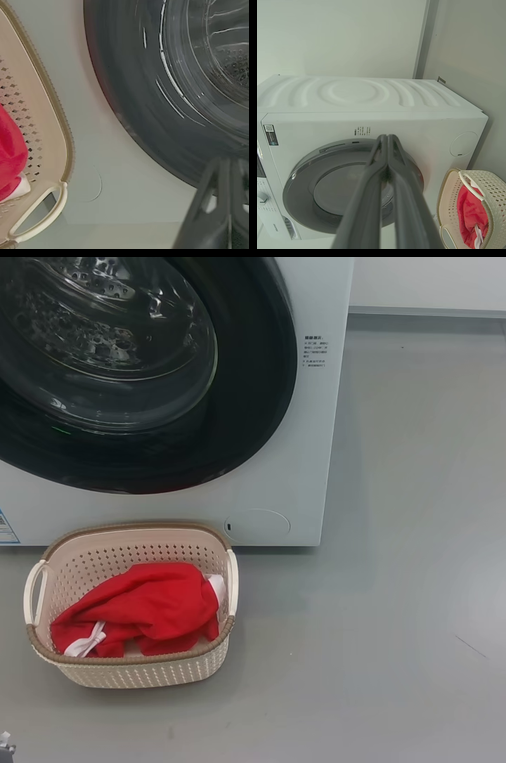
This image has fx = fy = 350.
Please give distance of point (22, 70) from point (42, 103). Answer in inches.
approx 1.9 in
Which of these is closer to the viewer: point (59, 235) or point (177, 182)?
That's point (177, 182).
Find the depth of point (42, 103). Answer in inches.
20.8 in.
If I'm looking through this camera, how far away is point (114, 68) in inches?
Roughly 18.3 in from the viewpoint.
Next, the distance between point (29, 177) and point (114, 68). Answer in inches.
The distance is about 8.0 in.
Quick check: how far is point (59, 235) from point (167, 203) in inches?
Just about 10.6 in.
